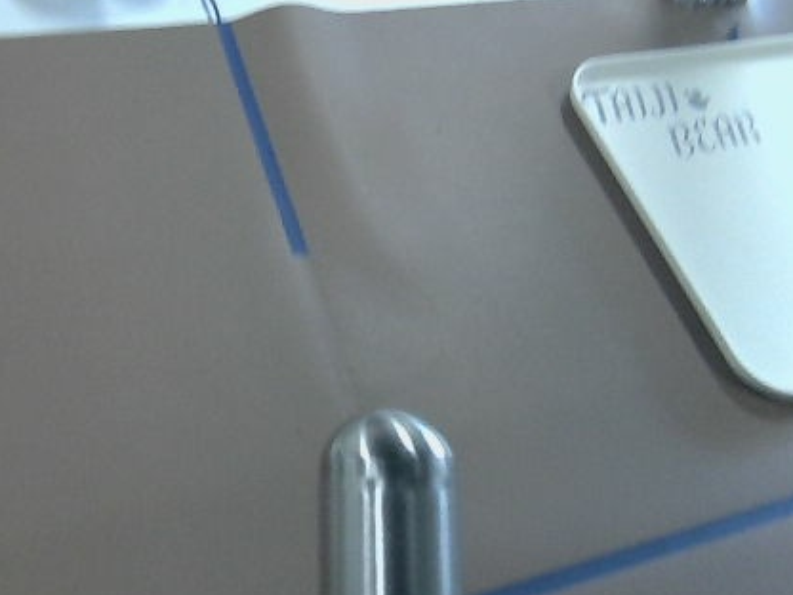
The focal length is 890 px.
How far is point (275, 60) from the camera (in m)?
0.593
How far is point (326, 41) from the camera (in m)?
0.613
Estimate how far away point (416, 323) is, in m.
0.502
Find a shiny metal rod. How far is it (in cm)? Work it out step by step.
Location: (391, 584)
Endpoints: (323, 569), (456, 569)
Size in pixels = 456 - 323 = 133 px
True size ≈ 2.1 cm
Depth = focal length × true size / size in pixels = 890 × 2.1 / 133 = 14.1 cm
